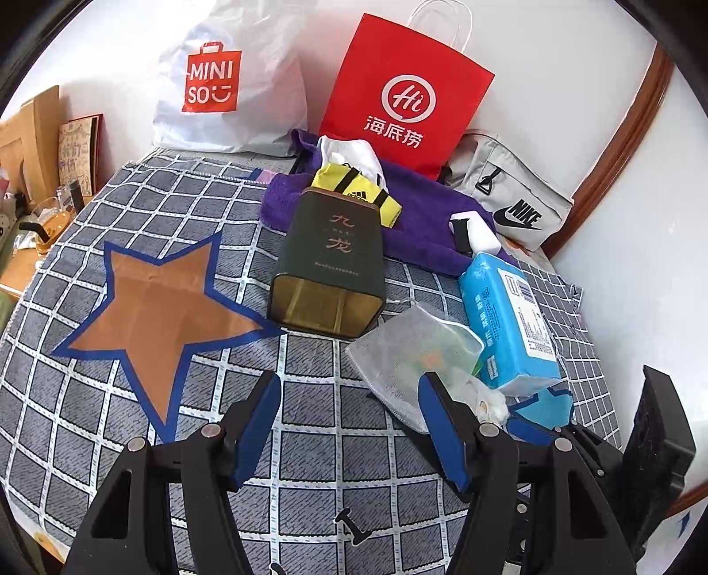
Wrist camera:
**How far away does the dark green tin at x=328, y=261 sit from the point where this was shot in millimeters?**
Approximately 185 millimetres.

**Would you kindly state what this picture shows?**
The picture shows a robotic gripper above a grey and white grid-patterned bedspread holding shopping bags, a purple cloth, a dark green container, a blue packet and a clear plastic pouch.

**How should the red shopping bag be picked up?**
Lift it by its white handles

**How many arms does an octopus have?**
Eight arms

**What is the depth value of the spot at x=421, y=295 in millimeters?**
Approximately 292 millimetres.

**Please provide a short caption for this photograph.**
Assorted items on a patterned bedspread

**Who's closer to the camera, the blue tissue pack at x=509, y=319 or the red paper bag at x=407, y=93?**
The blue tissue pack.

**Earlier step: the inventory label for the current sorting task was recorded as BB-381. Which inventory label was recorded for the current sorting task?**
The recorded inventory label was BB-381.

